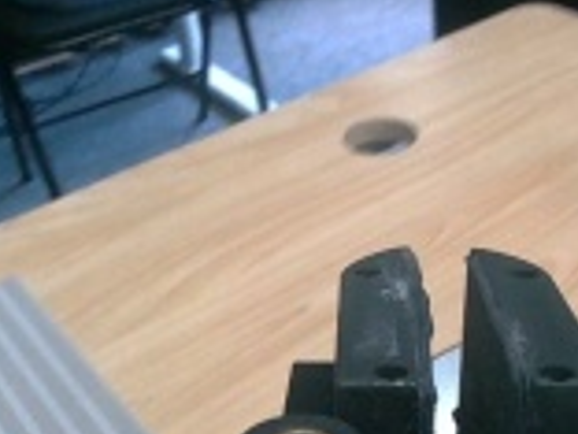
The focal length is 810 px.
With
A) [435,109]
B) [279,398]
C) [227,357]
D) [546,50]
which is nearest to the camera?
[279,398]

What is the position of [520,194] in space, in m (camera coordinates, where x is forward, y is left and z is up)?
(0.471, -0.138, 0.013)

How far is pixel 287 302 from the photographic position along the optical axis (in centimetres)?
41.7

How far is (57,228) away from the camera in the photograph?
1.630 feet

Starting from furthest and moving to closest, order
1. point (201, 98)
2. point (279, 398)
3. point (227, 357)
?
point (201, 98), point (227, 357), point (279, 398)

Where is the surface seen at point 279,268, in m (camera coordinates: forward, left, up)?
(0.441, 0.004, -0.029)

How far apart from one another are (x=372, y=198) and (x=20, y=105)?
1058 mm

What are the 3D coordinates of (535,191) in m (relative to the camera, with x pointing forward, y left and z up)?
(0.472, -0.147, 0.015)

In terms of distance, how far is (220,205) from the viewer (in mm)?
497

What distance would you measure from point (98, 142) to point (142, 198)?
55.39 inches

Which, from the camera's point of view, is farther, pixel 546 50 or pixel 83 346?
pixel 546 50

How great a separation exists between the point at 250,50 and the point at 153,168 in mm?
1027

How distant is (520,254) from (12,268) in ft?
0.93

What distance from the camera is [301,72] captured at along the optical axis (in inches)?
81.19

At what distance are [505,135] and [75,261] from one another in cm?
28.1

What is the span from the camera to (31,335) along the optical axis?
0.42 meters

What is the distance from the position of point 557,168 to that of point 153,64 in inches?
71.20

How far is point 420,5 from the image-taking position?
7.696 feet

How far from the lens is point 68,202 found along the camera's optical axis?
1.702ft

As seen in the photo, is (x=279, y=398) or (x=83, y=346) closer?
(x=279, y=398)

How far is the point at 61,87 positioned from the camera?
2.13 metres

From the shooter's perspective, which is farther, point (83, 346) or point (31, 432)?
point (83, 346)

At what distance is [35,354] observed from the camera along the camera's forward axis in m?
0.41
